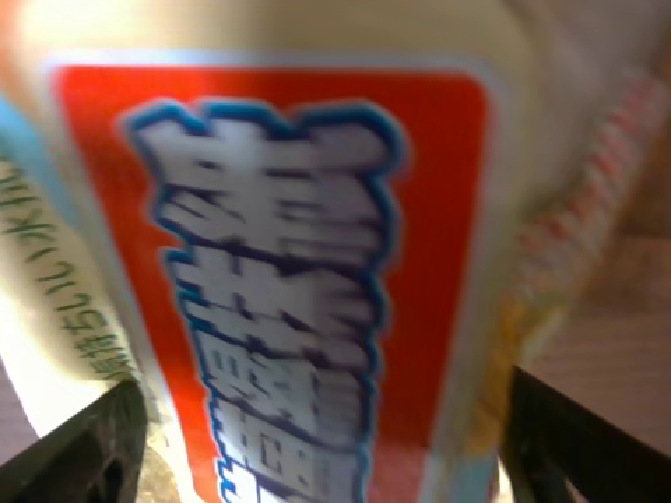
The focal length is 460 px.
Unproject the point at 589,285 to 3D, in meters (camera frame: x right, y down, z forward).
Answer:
(0.064, 0.009, 0.119)

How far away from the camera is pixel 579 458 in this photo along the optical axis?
6.9cm

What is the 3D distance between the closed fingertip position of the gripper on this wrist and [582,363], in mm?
80

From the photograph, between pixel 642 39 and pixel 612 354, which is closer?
pixel 642 39

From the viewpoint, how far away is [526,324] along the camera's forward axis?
4.70 inches

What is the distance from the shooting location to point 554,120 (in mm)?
101

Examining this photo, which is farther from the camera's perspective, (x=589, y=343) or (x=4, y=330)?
(x=589, y=343)

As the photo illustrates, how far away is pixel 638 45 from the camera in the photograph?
0.099 m

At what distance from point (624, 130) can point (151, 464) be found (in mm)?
128

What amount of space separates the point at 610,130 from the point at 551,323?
0.160 ft

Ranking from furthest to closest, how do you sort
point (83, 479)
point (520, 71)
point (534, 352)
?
point (534, 352), point (520, 71), point (83, 479)

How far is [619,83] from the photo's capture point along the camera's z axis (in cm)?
10.1

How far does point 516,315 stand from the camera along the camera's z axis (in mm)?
117

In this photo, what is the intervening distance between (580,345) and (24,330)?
0.139m

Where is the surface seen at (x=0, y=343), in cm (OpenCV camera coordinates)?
(-7.9, 2.2, 10.2)

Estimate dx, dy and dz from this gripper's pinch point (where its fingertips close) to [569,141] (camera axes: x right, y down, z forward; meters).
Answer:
(0.058, -0.059, 0.009)

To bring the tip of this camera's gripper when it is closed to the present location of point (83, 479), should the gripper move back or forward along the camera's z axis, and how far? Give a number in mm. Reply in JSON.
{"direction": "back", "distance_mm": 25}

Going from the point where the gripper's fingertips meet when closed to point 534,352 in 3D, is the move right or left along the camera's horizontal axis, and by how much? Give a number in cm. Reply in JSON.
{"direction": "right", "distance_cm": 5.9}

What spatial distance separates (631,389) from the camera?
13.2cm

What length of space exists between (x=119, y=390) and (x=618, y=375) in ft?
0.422

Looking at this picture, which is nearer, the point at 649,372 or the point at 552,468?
the point at 552,468

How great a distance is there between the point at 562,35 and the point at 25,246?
0.393 ft

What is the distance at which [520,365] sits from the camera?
12.4cm

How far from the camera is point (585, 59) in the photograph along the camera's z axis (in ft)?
0.322

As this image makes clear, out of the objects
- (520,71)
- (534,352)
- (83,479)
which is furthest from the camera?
(534,352)

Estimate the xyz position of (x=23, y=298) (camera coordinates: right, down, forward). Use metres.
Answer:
(-0.069, 0.010, 0.095)

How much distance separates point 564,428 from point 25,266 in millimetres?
106
